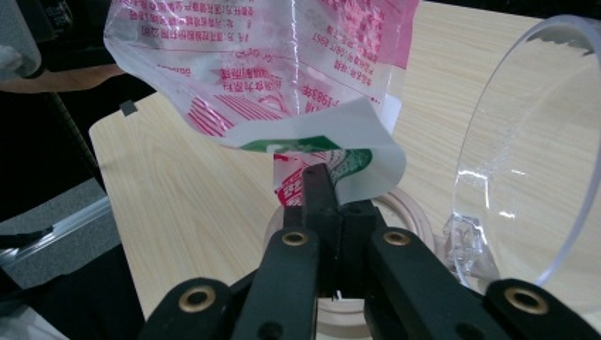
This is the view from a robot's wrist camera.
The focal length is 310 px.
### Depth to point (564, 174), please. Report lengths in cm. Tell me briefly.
Around 24.5 cm.

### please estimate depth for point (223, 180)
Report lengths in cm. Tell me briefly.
It's roughly 32.4 cm from the lens.

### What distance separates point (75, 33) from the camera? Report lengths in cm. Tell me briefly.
That's 12.4 cm.

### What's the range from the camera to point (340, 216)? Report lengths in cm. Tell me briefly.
Approximately 8.1 cm.

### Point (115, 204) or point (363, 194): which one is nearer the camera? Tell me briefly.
It's point (363, 194).

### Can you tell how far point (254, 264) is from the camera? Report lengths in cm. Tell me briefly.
Estimated at 24.8 cm.

